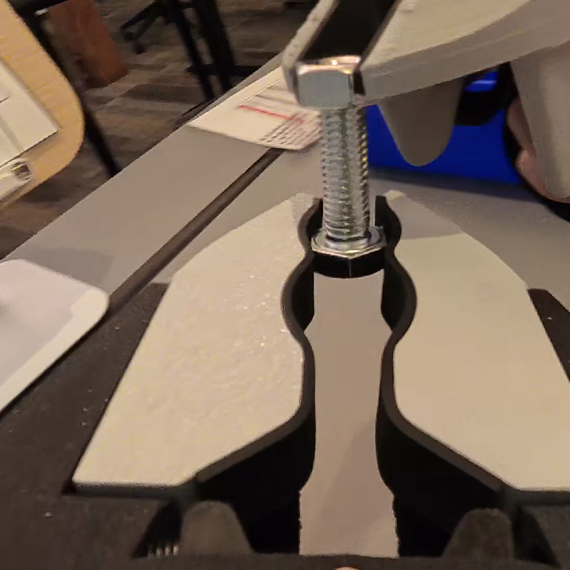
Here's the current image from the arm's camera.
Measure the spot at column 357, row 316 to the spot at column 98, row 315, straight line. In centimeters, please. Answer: 21.1 cm
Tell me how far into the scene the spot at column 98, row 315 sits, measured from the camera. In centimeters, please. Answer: 45.3 cm
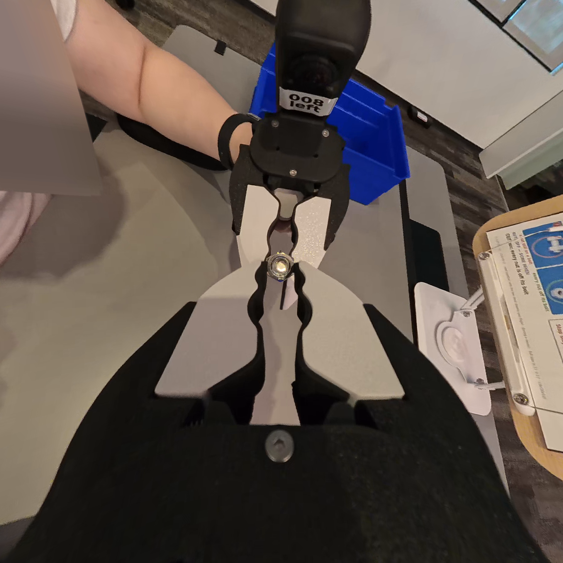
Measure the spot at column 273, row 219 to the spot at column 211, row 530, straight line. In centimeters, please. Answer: 16.7 cm
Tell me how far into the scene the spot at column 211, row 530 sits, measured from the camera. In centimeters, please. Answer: 3.8 cm
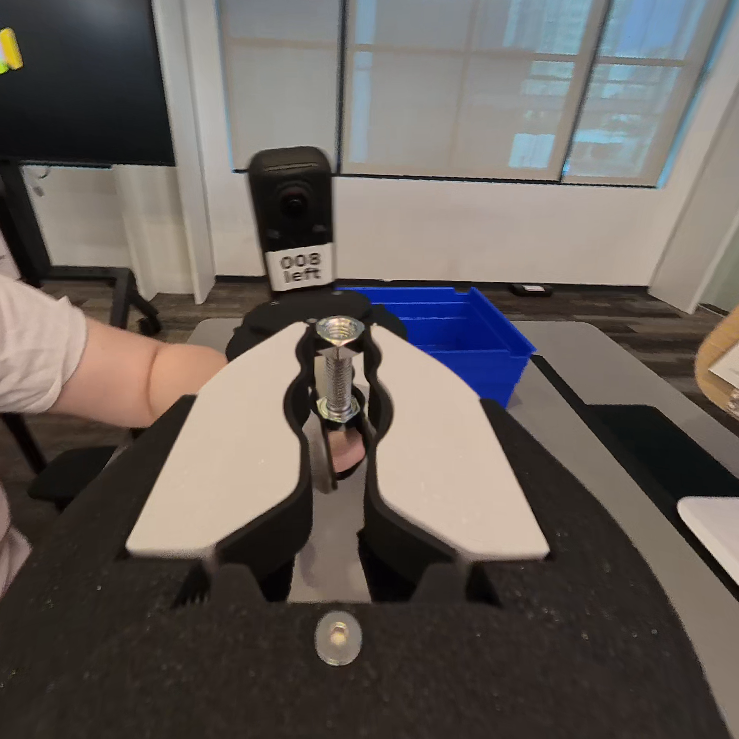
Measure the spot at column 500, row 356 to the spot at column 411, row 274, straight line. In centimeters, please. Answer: 266.6 cm
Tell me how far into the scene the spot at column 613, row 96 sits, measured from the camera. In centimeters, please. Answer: 264.4 cm
